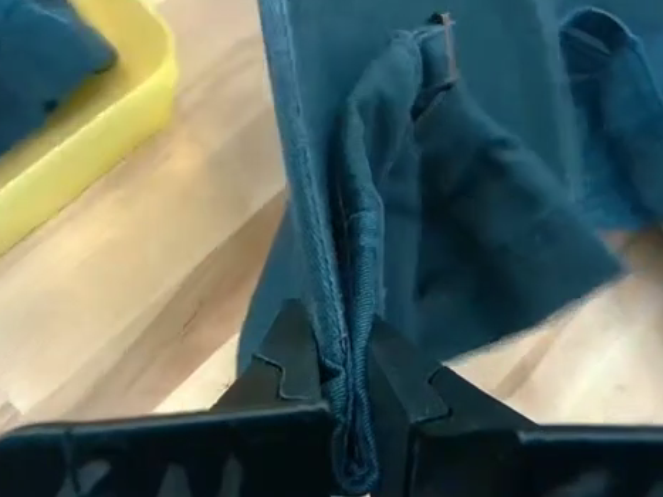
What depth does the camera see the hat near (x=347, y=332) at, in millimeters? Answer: 89
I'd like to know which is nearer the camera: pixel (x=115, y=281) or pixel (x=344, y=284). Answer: pixel (x=344, y=284)
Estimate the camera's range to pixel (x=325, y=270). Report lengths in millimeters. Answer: 88
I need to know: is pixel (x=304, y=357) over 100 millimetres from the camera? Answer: No
